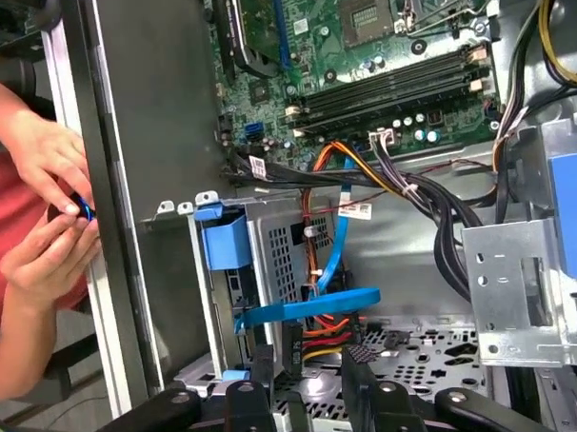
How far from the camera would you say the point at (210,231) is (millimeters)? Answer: 229 mm.
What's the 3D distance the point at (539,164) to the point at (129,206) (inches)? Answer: 8.9 in.
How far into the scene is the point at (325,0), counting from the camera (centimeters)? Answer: 32.6 cm.
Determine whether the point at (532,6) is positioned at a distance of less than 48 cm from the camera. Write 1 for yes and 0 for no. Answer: 1
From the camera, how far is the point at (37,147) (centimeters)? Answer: 47.1 cm.
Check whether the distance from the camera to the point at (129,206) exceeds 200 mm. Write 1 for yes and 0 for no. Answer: 1
